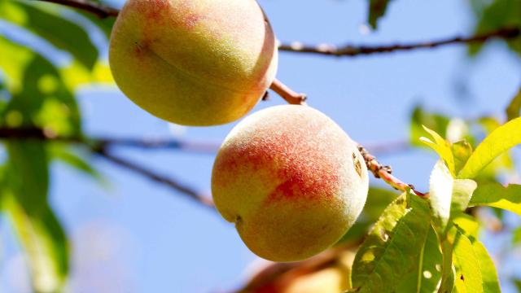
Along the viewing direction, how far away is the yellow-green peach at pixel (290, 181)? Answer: I'd estimate 17.7 in.
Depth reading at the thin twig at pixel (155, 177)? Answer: Depth: 27.4 in.
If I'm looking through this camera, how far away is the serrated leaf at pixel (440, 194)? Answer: 16.6 in from the camera.
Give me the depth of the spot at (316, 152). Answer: 18.0 in.
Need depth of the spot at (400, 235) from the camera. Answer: Estimated at 18.0 in.
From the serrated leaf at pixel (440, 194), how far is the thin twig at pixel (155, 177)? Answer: Best guess: 12.0 in.
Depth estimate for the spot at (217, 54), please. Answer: It's roughly 18.2 in from the lens.
